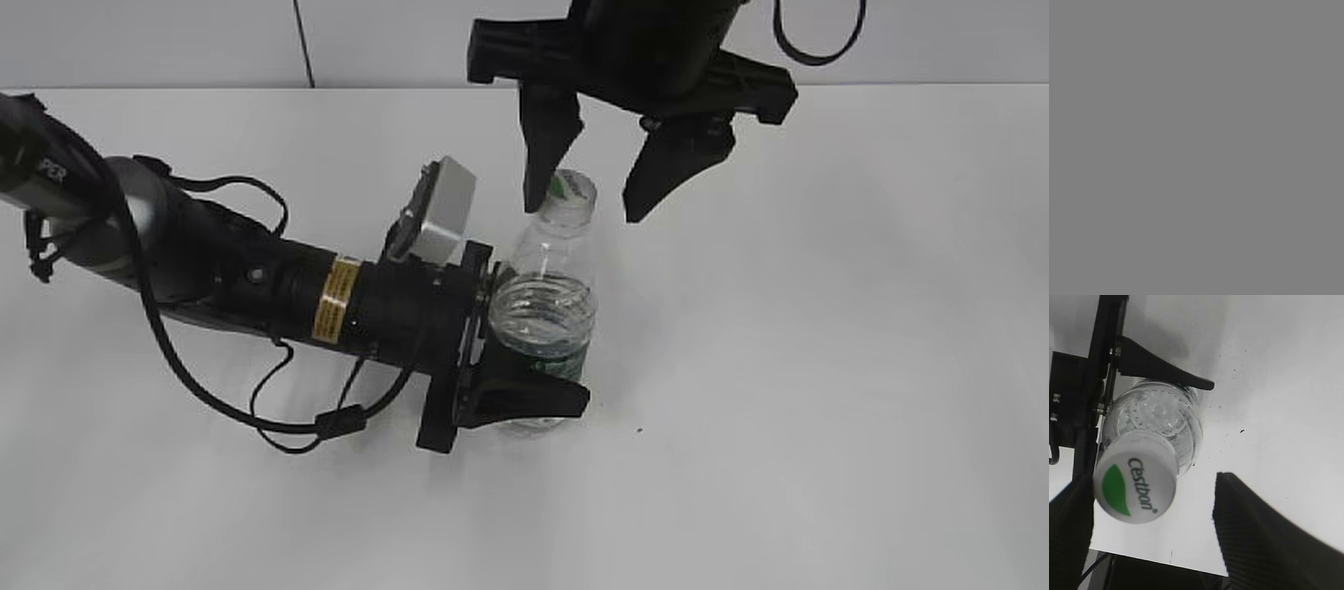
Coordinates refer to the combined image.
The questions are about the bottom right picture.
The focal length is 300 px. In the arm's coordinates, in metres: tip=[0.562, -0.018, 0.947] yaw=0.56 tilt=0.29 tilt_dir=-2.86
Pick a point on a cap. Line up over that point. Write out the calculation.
Cap: pixel (1136, 484)
Spot straight below the gripper: (1155, 496)
Error right in the image ≈ -0.006 m
Error up in the image ≈ 0.008 m
Image right, in the arm's axes = (cos(yaw), sin(yaw)) = (cos(0.56), sin(0.56)) = (0.847, 0.531)
Image up, in the arm's axes = (-sin(yaw), cos(yaw)) = (-0.531, 0.847)
Move = error right × image right + error up × image up = -0.006 × (0.847, 0.531) + 0.008 × (-0.531, 0.847) = (-0.009, 0.004) m
New position = tip + move = (0.562, -0.018) + (-0.009, 0.004) = (0.553, -0.014) m
Length of the move = √((-0.009)² + 0.004²) = 0.010 m
Lined up already (within 0.02 m)? 0.010 < 0.02, so yes
